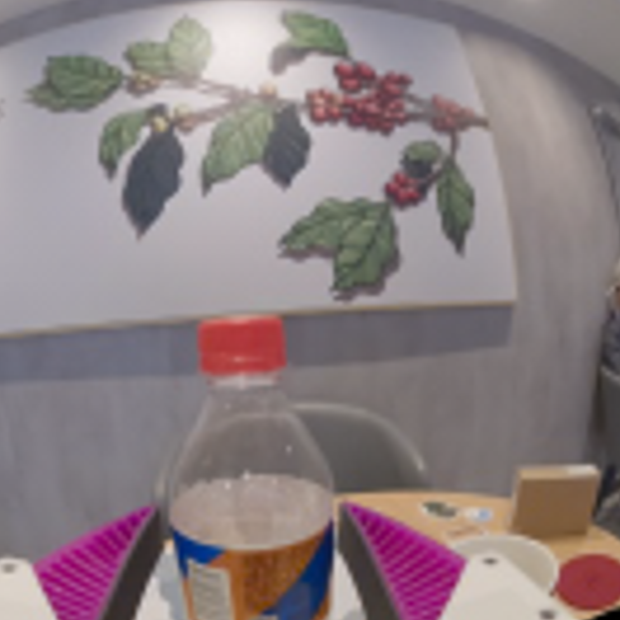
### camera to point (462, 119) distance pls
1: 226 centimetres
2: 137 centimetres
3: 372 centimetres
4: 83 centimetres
2

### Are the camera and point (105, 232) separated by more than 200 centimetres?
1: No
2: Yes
1

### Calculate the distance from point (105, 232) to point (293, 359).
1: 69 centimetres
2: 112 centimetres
1

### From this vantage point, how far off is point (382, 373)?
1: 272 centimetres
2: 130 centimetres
2

